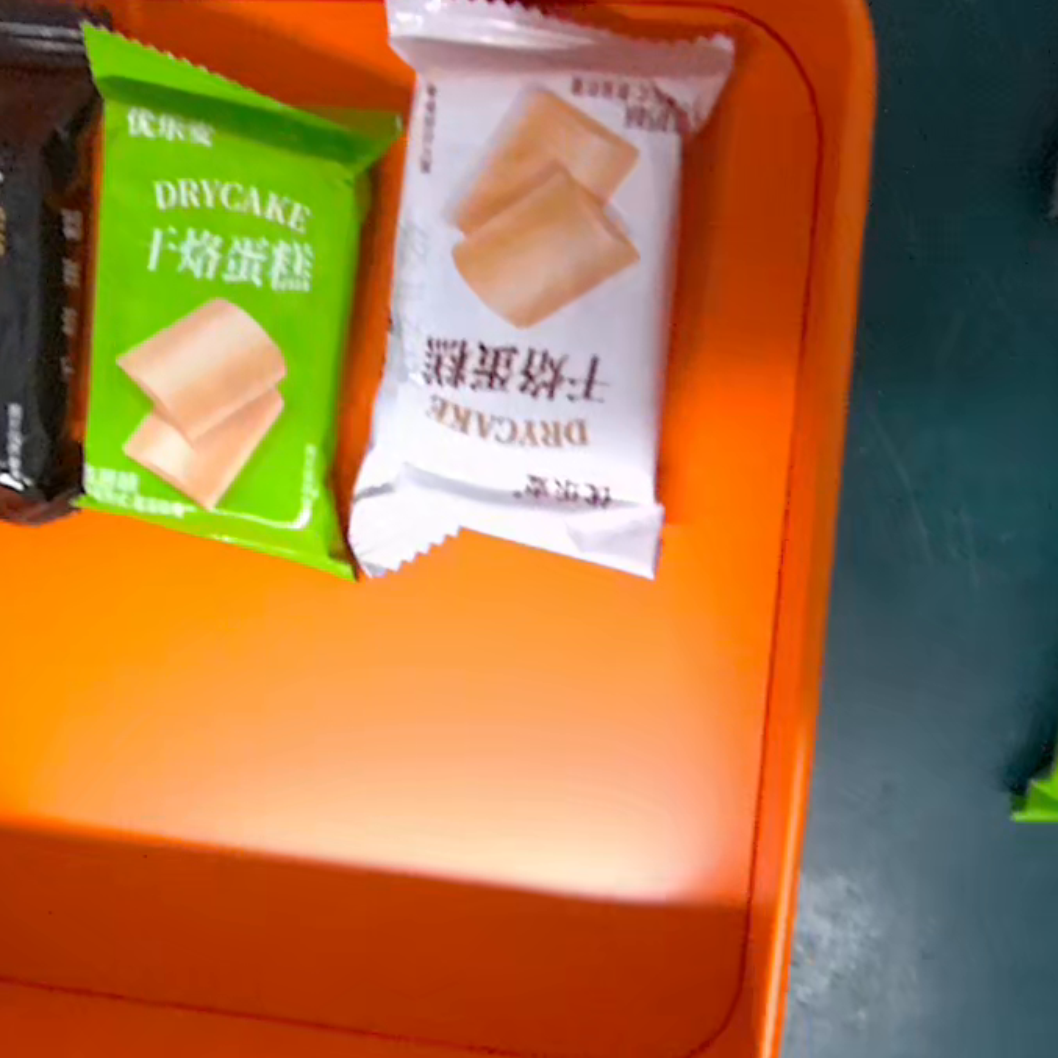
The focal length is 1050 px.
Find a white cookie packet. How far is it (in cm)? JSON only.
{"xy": [554, 124], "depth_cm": 16.6}
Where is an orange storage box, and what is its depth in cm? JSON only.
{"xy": [85, 821], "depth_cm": 22.0}
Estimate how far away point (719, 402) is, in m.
0.186
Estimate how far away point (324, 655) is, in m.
0.206
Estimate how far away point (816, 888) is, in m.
0.201
